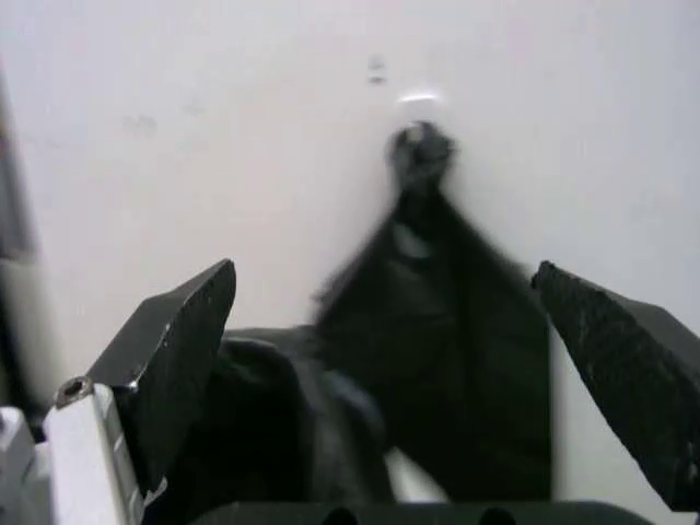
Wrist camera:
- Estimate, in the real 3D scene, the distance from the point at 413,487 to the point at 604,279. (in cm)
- Best guess: 31 cm.
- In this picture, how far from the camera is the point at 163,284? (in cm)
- About 61 cm.
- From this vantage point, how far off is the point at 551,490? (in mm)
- I'd say 409 mm.
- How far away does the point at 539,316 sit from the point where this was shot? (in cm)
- Close to 38 cm.
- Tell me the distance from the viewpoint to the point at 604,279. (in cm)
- It's roughly 40 cm from the lens.
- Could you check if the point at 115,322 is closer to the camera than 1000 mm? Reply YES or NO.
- YES.
